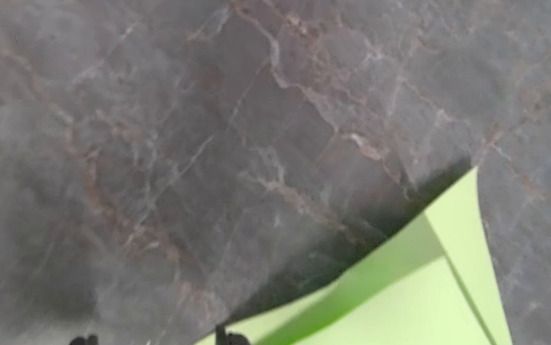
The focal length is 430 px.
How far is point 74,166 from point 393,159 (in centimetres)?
8.9

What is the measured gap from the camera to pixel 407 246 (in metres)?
0.145

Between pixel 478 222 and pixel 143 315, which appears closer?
pixel 143 315

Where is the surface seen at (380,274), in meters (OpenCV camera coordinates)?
(0.028, 0.027, 0.142)

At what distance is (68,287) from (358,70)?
0.296ft

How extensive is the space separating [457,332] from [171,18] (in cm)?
13.1

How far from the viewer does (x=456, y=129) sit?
14.5 cm

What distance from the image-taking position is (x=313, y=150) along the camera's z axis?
121 mm

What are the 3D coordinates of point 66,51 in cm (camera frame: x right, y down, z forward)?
(-4.4, -2.4, 8.2)

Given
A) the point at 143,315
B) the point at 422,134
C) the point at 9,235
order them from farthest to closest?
1. the point at 422,134
2. the point at 143,315
3. the point at 9,235

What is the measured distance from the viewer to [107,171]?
0.093 meters

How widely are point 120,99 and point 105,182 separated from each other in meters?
0.019

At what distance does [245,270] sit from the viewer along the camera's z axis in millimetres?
119

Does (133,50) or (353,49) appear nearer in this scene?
(133,50)

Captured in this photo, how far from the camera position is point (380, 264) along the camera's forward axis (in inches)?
5.55

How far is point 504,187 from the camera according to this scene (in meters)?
0.161

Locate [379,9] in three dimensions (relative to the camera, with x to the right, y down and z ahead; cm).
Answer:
(2.6, -4.1, 12.1)

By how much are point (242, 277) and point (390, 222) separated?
0.047 meters

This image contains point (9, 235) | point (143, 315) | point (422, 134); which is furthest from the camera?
point (422, 134)

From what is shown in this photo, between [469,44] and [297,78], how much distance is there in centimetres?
5.6

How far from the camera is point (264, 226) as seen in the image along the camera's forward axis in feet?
0.389

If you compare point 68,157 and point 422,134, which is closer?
point 68,157

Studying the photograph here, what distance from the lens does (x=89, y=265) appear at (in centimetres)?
9.6
